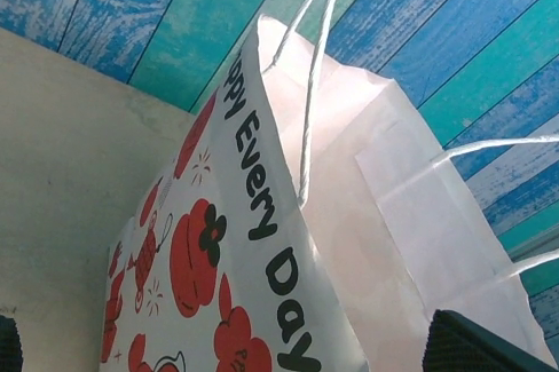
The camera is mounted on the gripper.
Depth reading at the bag near [238, 333]?
(A) 17 centimetres (B) 37 centimetres
Answer: (A)
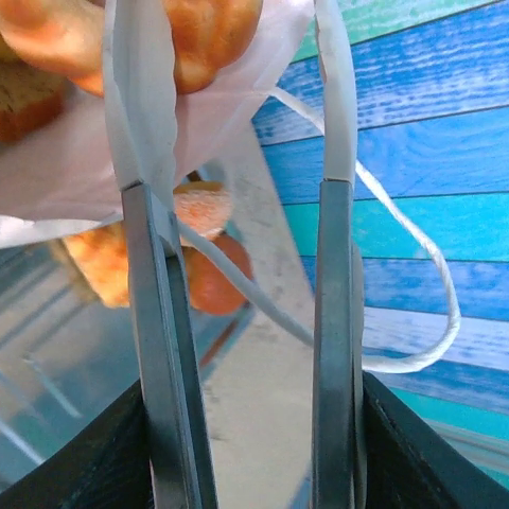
Depth reading at the sugared bun near [220, 27]?
(A) 9 centimetres (B) 5 centimetres (C) 14 centimetres (D) 3 centimetres
Answer: (C)
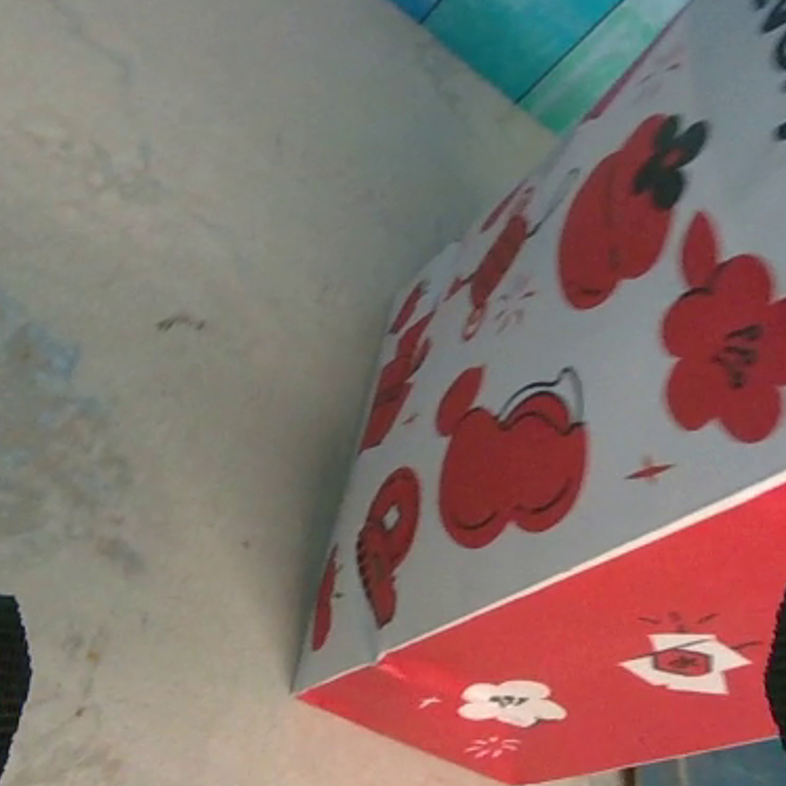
Depth reading at the matt printed paper bag near [740, 352]?
(A) 17 centimetres (B) 8 centimetres
Answer: (A)
